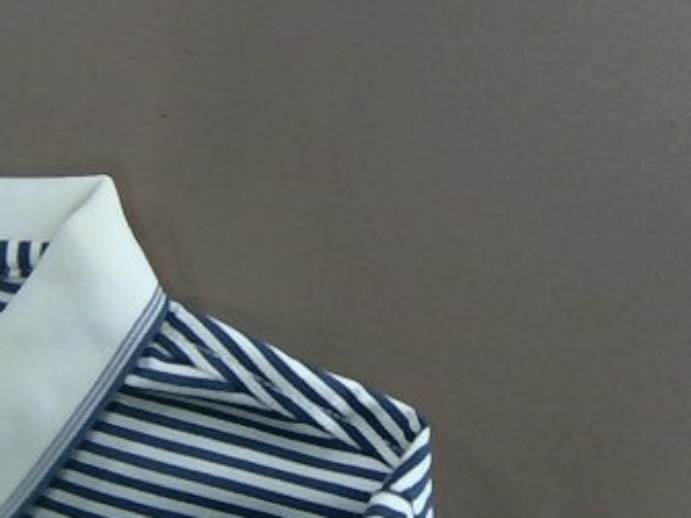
### Less than 5 in from the camera: is that where point (644, 151) is?
no

### Could you estimate how far point (381, 338) is from the camera?
10.8 in

### what is distance of point (375, 105) to the camera
11.1 in

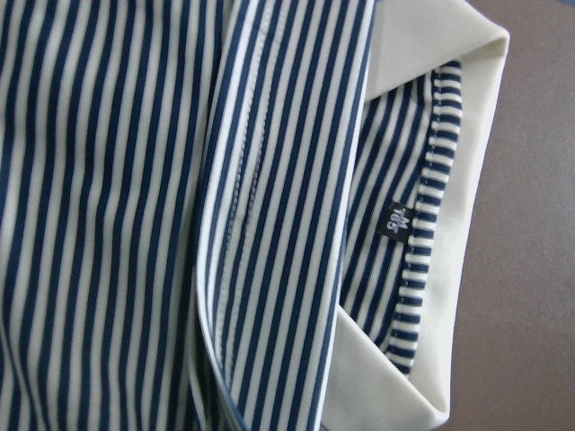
### Less than 10 in from the camera: is that where point (270, 270) is?
yes

### Could you estimate how far point (306, 169) is from the camera?
5.7 in

### what is distance of point (77, 362) to the camera
5.3 in

